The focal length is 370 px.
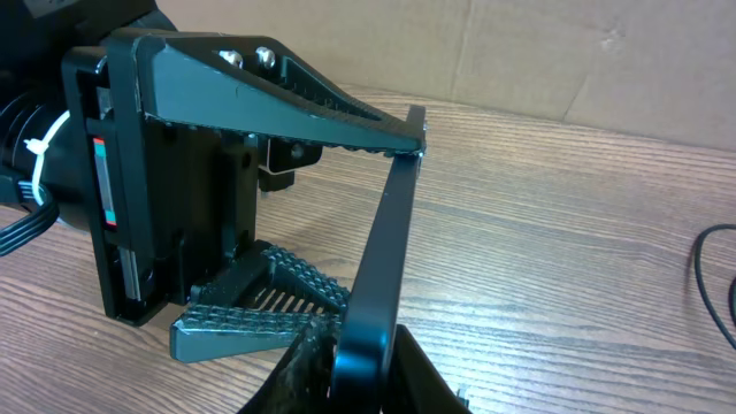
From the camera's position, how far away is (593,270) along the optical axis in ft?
1.237

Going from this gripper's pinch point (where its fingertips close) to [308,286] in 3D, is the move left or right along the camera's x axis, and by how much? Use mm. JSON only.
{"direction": "left", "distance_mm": 25}

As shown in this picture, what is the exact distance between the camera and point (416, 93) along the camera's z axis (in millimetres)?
515

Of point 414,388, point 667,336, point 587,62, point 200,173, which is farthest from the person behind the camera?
point 587,62

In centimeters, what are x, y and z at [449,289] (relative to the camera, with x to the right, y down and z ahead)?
(8.5, 8.5, 37.7)

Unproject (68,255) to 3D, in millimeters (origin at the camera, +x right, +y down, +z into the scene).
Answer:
(-338, 58, 422)

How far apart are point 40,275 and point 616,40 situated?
669 millimetres

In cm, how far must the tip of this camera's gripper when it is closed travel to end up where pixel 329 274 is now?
30.1

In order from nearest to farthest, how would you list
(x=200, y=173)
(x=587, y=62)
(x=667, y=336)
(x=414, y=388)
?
(x=414, y=388) < (x=200, y=173) < (x=667, y=336) < (x=587, y=62)

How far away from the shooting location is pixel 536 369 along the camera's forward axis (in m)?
0.334

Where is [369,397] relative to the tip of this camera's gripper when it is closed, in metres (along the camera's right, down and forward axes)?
(0.001, -0.002, -0.031)

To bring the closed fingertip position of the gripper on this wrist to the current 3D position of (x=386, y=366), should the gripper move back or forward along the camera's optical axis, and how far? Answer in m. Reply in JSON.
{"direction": "back", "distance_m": 0.030}

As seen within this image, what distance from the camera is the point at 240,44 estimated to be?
0.121m

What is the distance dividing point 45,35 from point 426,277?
336mm

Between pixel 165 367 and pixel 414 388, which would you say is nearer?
pixel 414 388

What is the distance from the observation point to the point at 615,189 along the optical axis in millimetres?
423

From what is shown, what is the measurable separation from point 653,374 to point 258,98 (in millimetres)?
404

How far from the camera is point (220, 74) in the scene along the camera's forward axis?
0.324ft

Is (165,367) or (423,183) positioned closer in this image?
(165,367)

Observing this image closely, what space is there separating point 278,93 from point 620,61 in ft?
1.433

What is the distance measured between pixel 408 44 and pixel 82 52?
40.6 centimetres

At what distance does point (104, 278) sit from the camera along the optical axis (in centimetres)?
13.6

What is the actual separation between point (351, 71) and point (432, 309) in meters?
0.335

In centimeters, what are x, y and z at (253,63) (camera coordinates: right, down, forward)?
(-3.7, -4.8, 12.5)

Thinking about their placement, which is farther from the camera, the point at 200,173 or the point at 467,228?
the point at 467,228

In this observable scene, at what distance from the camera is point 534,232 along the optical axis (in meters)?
0.402

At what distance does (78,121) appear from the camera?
0.108 metres
